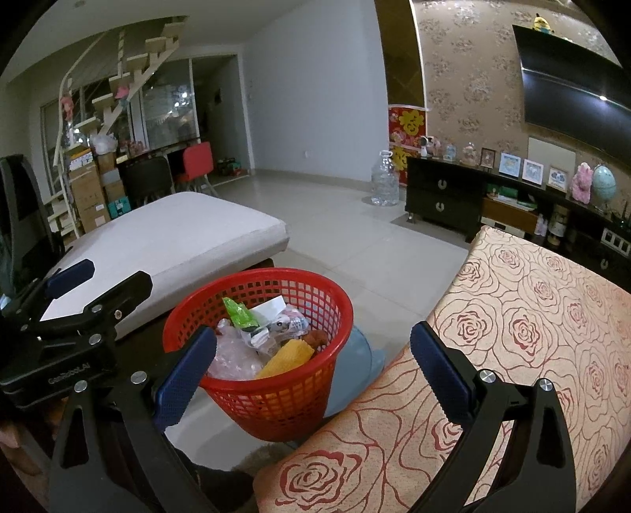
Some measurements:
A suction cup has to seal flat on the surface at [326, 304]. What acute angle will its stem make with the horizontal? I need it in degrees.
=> About 14 deg.
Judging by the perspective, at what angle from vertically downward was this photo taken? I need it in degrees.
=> About 59 deg.
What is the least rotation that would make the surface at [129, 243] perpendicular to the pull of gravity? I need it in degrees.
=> About 3 deg.
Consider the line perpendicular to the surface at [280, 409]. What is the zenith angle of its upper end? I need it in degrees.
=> About 87 deg.
